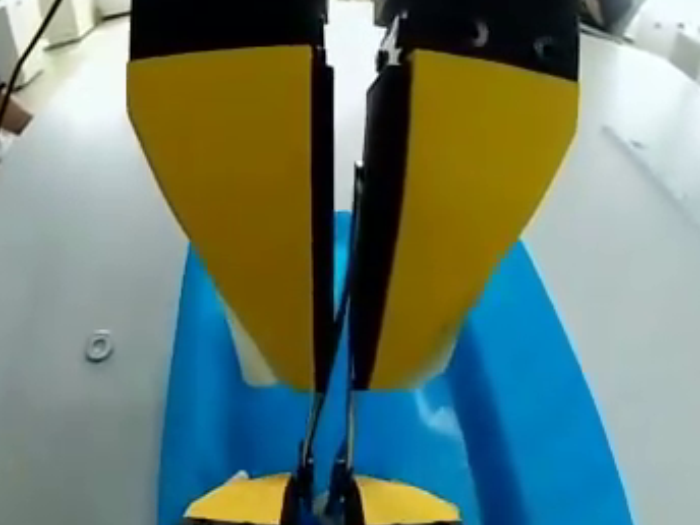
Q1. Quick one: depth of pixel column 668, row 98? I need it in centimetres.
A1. 50.6

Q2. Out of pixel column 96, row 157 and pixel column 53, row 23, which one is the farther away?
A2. pixel column 53, row 23

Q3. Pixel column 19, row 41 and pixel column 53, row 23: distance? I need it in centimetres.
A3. 88.4

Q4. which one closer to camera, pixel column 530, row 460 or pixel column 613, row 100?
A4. pixel column 530, row 460

